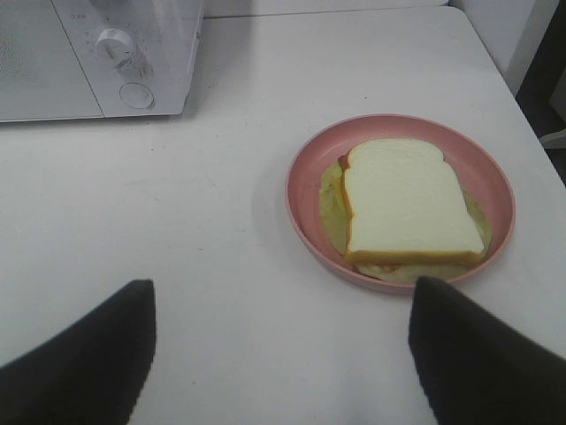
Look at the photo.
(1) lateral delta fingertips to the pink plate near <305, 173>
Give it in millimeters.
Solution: 30 mm to the right, roughly.
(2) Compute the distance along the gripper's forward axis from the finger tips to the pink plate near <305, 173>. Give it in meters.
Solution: The pink plate near <305, 173>: 0.328 m.
